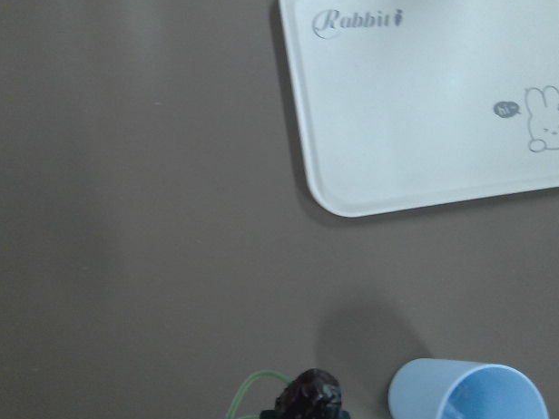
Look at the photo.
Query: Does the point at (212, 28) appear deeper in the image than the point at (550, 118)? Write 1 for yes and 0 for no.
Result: 0
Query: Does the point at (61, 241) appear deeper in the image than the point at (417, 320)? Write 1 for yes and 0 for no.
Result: 0
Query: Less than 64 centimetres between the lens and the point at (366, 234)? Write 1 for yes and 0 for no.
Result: 1
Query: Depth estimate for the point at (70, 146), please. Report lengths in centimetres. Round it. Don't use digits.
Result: thirty centimetres
